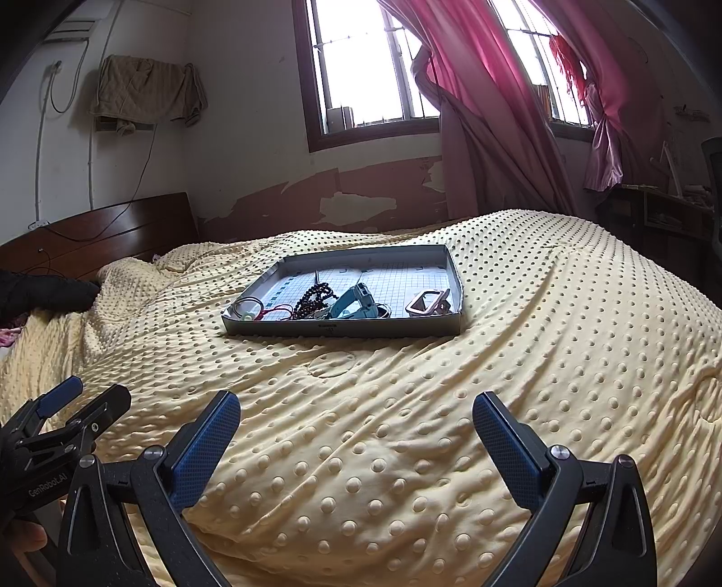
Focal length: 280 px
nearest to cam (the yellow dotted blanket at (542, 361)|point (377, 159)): The yellow dotted blanket at (542, 361).
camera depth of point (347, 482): 16 centimeters.
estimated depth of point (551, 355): 22 centimeters.
